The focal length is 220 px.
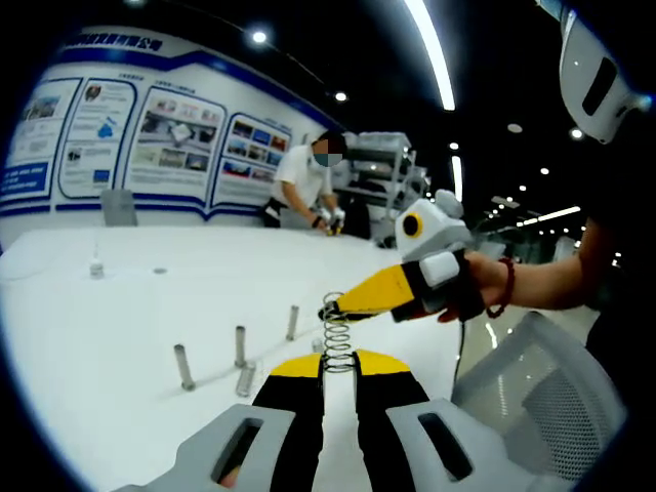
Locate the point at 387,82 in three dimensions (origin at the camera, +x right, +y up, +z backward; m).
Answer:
(0.796, 2.418, -2.349)

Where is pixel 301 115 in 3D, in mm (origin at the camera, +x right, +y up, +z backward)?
(-437, 1943, -2653)

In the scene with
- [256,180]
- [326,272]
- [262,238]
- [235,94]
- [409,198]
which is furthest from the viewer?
[409,198]

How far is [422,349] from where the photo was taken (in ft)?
1.125

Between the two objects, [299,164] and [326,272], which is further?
[299,164]

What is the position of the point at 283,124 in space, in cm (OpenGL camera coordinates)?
(-64.5, 166.8, -246.5)

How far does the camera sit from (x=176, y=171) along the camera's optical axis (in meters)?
1.613

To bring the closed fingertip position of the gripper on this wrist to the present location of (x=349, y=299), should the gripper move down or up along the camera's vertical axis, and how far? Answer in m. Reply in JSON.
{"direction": "up", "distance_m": 0.030}

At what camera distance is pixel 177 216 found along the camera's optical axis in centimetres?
178.5

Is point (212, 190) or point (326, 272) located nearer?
point (326, 272)

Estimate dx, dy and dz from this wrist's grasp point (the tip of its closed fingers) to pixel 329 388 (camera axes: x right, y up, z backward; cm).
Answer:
(-0.7, -10.9, -11.1)

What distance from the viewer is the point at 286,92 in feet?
7.518

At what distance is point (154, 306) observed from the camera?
26.9cm

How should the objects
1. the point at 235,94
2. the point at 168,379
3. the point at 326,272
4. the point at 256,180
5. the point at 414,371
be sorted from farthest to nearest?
the point at 256,180
the point at 235,94
the point at 326,272
the point at 414,371
the point at 168,379

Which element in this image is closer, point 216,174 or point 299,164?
point 299,164

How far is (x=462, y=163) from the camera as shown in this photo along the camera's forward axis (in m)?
4.067

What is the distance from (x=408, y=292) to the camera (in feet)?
0.433

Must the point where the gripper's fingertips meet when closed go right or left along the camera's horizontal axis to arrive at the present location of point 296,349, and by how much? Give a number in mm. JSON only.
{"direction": "left", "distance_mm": 56}

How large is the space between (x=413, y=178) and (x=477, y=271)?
362.7 cm

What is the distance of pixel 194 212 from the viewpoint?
1.932m

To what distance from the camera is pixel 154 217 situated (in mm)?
1562

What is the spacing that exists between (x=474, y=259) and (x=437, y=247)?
1.77 inches

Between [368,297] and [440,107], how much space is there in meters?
3.662

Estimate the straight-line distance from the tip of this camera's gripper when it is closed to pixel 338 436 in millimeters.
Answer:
130

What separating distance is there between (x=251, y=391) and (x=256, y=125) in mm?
2695

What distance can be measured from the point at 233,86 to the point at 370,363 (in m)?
2.702

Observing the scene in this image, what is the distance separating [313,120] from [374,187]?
1513 millimetres
